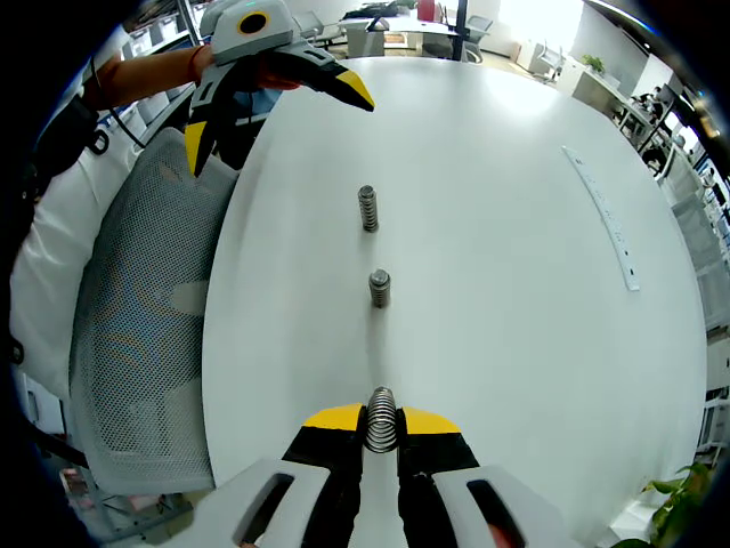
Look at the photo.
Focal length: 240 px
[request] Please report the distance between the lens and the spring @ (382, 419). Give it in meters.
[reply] Approximately 0.098 m
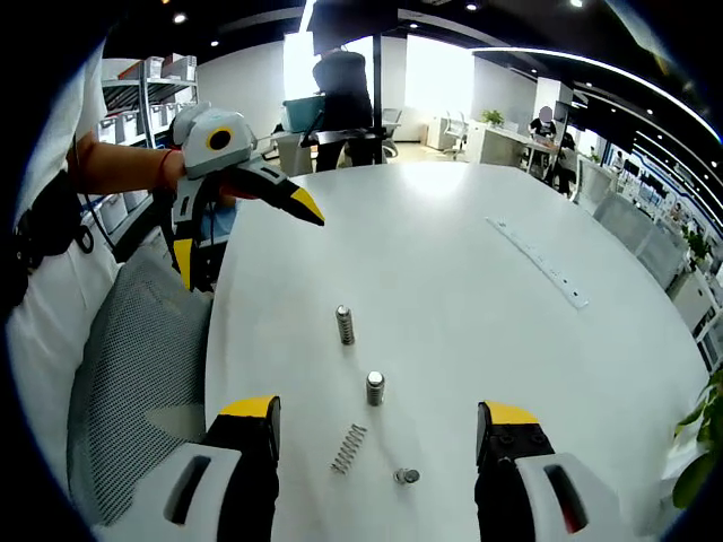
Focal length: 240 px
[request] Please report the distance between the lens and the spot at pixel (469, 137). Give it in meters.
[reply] Approximately 3.106 m
